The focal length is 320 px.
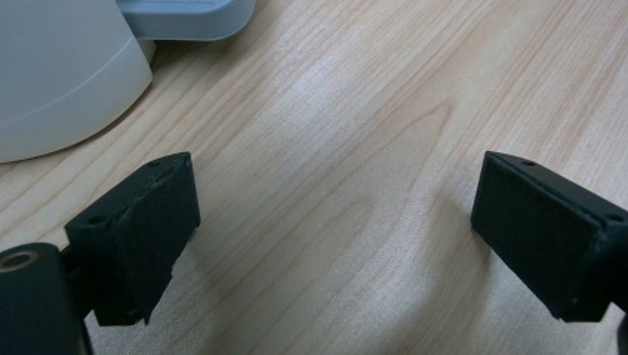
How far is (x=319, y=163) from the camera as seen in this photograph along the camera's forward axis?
11.0 cm

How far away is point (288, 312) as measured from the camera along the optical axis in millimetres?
91

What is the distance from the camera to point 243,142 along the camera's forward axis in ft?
0.369

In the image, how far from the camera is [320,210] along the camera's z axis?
10.3 cm

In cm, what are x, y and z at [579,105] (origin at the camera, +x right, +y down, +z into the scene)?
(10.0, -2.7, 12.0)

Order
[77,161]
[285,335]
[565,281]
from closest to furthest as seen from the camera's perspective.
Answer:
[565,281] → [285,335] → [77,161]

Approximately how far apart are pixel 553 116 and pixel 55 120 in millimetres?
169

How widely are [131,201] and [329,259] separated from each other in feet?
0.185

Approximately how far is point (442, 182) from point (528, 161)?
1.12 inches

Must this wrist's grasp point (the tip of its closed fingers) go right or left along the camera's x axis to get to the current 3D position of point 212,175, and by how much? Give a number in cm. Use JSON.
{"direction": "left", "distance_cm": 4.4}

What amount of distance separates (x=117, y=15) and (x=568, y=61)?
163 millimetres

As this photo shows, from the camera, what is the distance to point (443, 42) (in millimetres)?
132

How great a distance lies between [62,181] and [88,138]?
0.055ft

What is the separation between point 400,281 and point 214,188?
65 millimetres

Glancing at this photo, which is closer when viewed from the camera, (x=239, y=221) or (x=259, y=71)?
(x=239, y=221)

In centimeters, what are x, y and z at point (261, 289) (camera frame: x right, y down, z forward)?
(-1.5, 3.2, 9.3)

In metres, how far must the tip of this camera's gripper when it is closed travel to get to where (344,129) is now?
0.020

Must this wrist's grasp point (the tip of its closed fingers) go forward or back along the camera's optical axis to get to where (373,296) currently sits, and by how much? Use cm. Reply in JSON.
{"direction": "back", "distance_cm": 1.9}

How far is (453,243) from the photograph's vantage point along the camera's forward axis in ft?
0.326

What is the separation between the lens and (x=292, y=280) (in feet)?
0.310

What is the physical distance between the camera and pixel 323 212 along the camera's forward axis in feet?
0.338

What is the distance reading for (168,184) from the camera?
7.7 cm

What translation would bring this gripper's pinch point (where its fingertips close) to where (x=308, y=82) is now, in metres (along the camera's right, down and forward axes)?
(-0.012, -0.039, 0.012)

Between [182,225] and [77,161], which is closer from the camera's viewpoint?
[182,225]

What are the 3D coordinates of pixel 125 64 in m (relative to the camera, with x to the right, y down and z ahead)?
(-0.060, -0.036, 0.100)

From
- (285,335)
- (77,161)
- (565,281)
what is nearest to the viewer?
(565,281)
